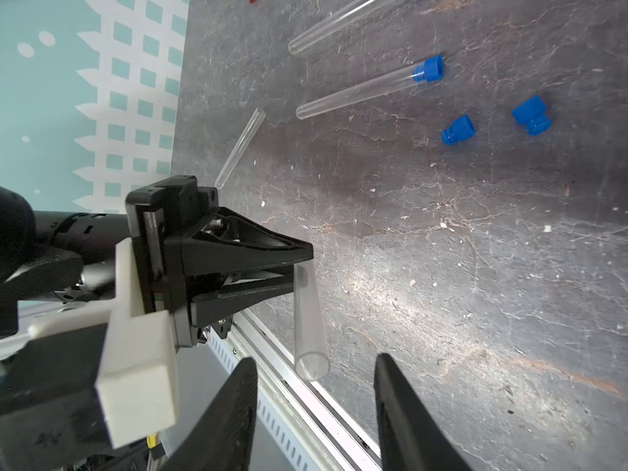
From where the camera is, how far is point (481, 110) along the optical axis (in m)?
0.198

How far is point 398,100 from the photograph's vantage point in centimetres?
24.0

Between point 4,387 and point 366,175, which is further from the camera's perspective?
point 366,175

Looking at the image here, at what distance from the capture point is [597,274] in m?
0.163

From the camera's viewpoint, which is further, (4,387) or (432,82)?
(432,82)

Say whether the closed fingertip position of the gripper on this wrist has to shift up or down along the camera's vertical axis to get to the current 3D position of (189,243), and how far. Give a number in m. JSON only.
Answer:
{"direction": "up", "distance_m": 0.044}

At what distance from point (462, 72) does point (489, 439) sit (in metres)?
0.266

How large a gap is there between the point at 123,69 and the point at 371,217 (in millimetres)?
613

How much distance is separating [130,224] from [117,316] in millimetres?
59

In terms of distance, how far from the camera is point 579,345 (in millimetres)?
170

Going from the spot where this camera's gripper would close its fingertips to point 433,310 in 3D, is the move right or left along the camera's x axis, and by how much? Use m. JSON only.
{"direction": "right", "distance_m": 0.102}

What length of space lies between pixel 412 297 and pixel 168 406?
0.660ft

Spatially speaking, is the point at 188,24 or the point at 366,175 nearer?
the point at 366,175

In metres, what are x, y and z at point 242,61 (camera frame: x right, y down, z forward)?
(-0.109, -0.248, 0.394)

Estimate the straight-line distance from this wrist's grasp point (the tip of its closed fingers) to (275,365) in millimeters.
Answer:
308

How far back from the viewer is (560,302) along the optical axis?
17.5cm

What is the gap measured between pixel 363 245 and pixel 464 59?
0.546ft

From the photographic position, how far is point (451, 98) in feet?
0.691

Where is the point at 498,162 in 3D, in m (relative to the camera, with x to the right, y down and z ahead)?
(0.135, -0.050, 0.193)

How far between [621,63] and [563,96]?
2.7 centimetres

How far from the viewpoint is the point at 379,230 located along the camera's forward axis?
25.7 centimetres

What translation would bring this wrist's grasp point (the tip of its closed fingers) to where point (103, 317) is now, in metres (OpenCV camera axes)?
(-0.084, -0.018, 0.009)

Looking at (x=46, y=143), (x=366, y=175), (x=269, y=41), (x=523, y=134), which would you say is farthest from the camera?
(x=46, y=143)

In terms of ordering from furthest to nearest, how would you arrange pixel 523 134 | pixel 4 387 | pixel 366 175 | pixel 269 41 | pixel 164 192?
1. pixel 269 41
2. pixel 366 175
3. pixel 523 134
4. pixel 164 192
5. pixel 4 387

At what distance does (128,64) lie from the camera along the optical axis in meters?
0.539

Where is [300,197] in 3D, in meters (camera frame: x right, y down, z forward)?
(-0.017, -0.044, 0.325)

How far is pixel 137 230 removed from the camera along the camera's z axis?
14.5cm
